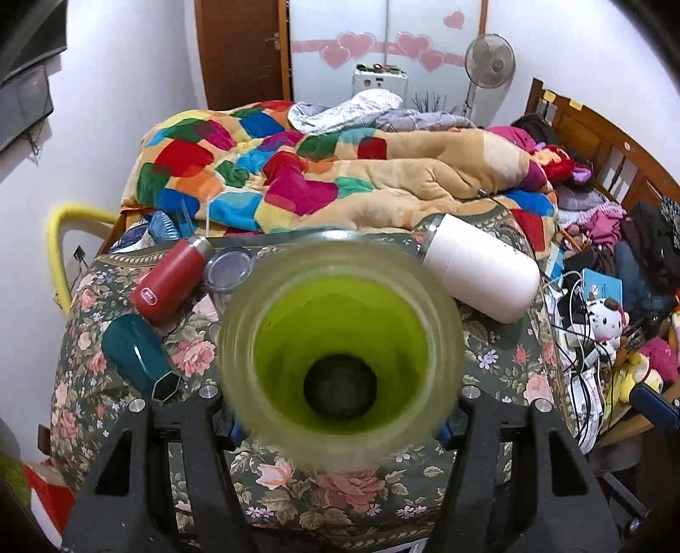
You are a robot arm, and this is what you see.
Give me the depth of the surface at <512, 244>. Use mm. 395 millimeters
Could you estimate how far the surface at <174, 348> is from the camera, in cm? 26 centimeters
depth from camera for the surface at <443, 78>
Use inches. 60 inches
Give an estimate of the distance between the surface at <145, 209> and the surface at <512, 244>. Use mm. 905 millimeters
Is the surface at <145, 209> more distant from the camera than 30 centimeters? yes
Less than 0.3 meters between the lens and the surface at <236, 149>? no
